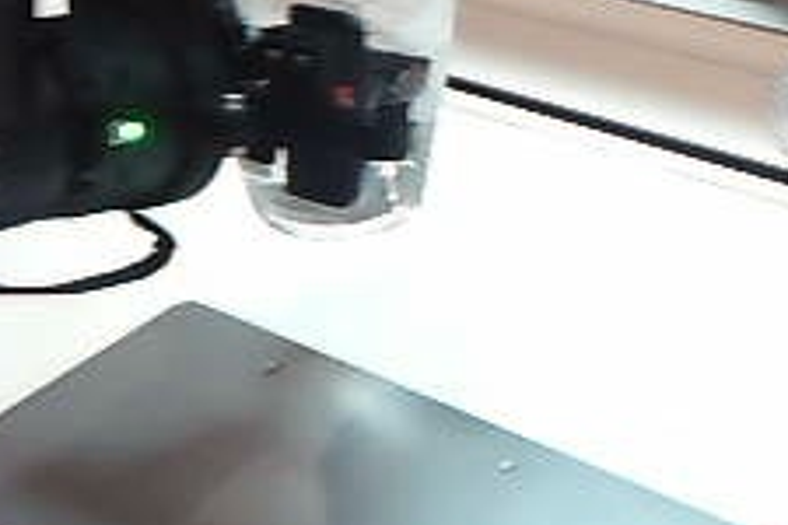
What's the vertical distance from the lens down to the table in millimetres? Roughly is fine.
The lens's height over the table is 361 millimeters.

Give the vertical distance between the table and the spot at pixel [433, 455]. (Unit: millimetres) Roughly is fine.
Relative to the table, the height of the spot at pixel [433, 455] is 20 millimeters.

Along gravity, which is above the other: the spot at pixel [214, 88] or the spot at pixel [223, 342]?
Of the spot at pixel [214, 88] and the spot at pixel [223, 342], the spot at pixel [214, 88] is higher.

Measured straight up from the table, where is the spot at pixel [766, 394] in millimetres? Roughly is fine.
Measured up from the table, the spot at pixel [766, 394] is at 0 millimeters.

